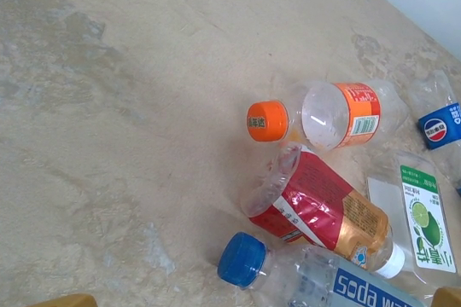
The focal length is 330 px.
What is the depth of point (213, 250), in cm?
23.2
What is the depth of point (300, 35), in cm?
37.0
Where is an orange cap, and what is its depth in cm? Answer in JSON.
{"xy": [266, 116], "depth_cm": 24.1}
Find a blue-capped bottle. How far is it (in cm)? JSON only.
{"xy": [434, 101], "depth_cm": 39.5}
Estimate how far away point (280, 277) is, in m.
0.20
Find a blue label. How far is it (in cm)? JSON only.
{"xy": [443, 127], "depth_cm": 38.2}
